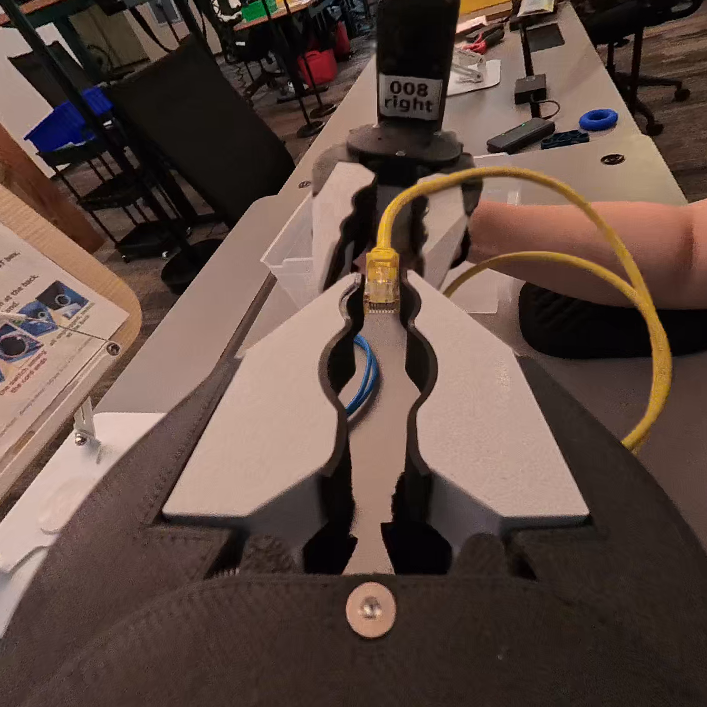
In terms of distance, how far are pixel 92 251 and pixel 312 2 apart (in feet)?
9.19

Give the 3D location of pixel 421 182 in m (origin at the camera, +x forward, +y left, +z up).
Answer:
(0.224, -0.039, 0.096)

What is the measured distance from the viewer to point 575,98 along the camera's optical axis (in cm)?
85.2

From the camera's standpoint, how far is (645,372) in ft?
1.24

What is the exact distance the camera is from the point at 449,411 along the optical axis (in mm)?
82

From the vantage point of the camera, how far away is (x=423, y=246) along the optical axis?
0.627 ft

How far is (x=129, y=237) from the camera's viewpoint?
8.672ft

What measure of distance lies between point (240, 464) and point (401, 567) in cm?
31.0

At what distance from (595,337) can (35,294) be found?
51.8 centimetres

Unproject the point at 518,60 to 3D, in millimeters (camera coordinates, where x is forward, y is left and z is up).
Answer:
(1124, -484, 859)

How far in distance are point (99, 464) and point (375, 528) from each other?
341mm

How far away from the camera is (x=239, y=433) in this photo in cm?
8.1

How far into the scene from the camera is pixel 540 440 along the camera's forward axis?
0.246 ft

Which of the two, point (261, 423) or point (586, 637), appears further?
point (261, 423)

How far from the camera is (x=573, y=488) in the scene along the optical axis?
0.07m

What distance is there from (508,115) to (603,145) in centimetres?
32.0

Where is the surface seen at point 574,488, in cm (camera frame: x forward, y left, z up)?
(6.7, -3.6, -2.1)

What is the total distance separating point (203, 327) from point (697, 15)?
159.53 inches

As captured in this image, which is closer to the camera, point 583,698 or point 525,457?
point 583,698

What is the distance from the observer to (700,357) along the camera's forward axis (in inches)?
14.49
